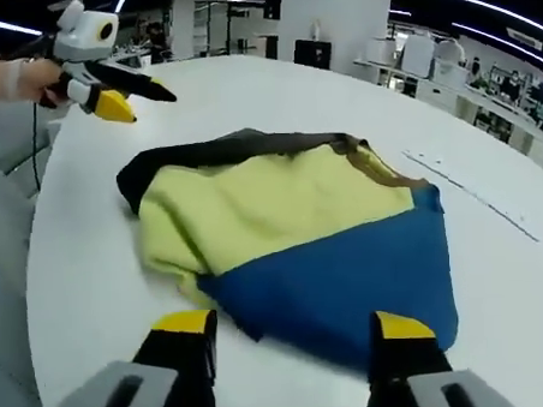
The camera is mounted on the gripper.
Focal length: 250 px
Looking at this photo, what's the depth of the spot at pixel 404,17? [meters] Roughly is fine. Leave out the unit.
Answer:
4.3
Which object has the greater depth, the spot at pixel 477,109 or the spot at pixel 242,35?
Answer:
spot at pixel 242,35
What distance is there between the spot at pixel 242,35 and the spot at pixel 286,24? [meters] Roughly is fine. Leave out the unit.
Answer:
3.5
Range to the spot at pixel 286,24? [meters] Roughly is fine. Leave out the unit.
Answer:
2.6
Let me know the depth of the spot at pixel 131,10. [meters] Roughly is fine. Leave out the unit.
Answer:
4.0
